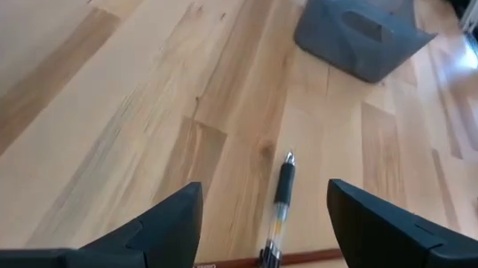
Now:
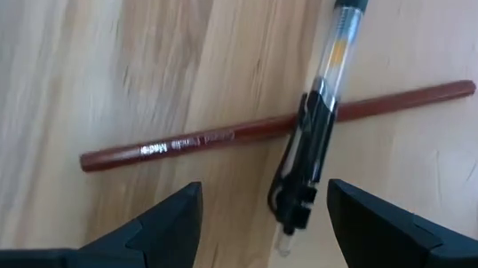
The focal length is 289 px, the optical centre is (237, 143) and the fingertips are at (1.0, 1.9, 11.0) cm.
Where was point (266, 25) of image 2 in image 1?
[236, 207]
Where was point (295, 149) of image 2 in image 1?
out of view
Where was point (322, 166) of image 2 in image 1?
out of view
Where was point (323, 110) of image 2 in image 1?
[273, 259]
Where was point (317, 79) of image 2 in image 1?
[268, 240]
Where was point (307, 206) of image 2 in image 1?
out of view
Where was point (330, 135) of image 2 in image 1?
out of view
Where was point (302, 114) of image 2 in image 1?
[261, 260]
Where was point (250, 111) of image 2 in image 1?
[225, 254]
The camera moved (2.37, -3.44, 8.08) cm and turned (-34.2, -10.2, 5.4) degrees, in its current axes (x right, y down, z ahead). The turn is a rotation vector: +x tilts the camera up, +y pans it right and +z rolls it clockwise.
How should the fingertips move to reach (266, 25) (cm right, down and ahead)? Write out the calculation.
Same point in image 1: (236, 207)
Lens distortion: small, but the parallax is too slight for a reliable depth
Estimated depth ≈ 11.8 cm
Right of the camera = (x - centre x) × depth / focal length = (266 - 237) × 11.8 / 289 = 1.2 cm
Down from the camera = (y - centre y) × depth / focal length = (25 - 143) × 11.8 / 289 = -4.8 cm
From the fingertips = (right, down, depth) - fingertips = (1.2, -4.8, 11.8) - (1.0, 1.9, 11.0) = (0.2, -6.7, 0.8) cm
Between the fingers? no
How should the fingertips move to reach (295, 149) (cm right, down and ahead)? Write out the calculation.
Same point in image 1: out of view, so can't triangulate
Estimated depth ≈ 11.1 cm
Right of the camera = (x - centre x) × depth / focal length = (295 - 237) × 11.1 / 289 = 2.2 cm
Down from the camera = (y - centre y) × depth / focal length = (149 - 143) × 11.1 / 289 = 0.2 cm
From the fingertips = (right, down, depth) - fingertips = (2.2, 0.2, 11.1) - (1.0, 1.9, 11.0) = (1.2, -1.7, 0.1) cm
Between the fingers? maybe
